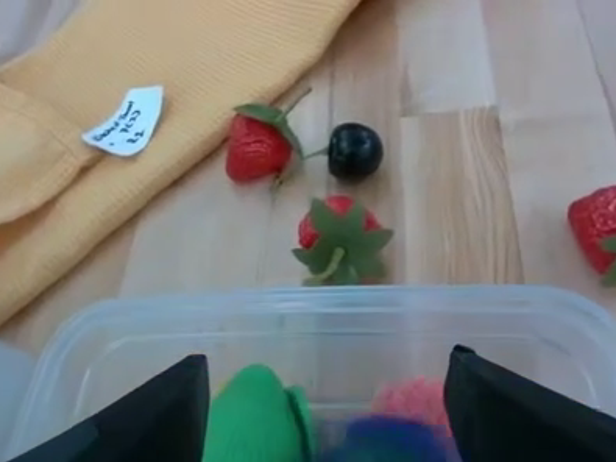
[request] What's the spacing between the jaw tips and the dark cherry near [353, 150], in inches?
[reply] 5.4 inches.
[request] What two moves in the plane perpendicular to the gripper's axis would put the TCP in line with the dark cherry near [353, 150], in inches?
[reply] Right: 0.9 inches, up: 1.4 inches.
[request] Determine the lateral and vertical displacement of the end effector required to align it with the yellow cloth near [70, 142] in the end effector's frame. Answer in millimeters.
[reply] Left: 125 millimeters, up: 35 millimeters.
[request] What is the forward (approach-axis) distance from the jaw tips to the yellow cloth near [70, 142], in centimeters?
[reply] 19.4 centimeters.
